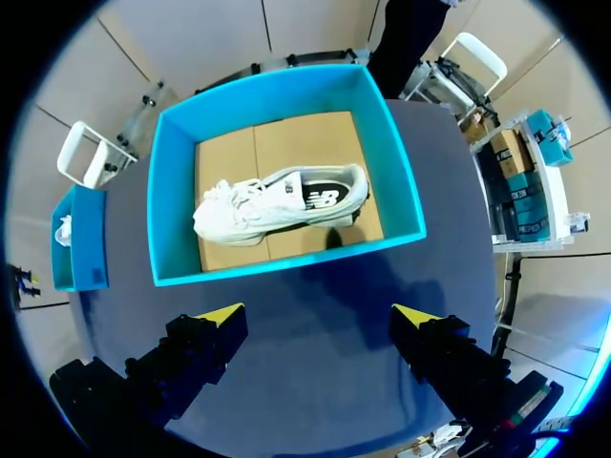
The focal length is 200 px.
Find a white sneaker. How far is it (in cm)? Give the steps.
Location: (236, 214)
Opposite edges: (275, 173), (285, 227)
Apparent size = sqrt((285 - 275)^2 + (227 - 173)^2) = 55 px
True size ≈ 7.5 cm
Depth = focal length * true size / apparent size = 200 * 7.5 / 55 = 27.3 cm
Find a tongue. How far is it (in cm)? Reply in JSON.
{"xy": [284, 193], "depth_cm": 25.0}
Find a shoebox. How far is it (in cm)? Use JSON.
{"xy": [258, 100], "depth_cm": 29.4}
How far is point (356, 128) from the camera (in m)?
0.367
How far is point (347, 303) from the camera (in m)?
0.352
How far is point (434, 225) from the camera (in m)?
0.370
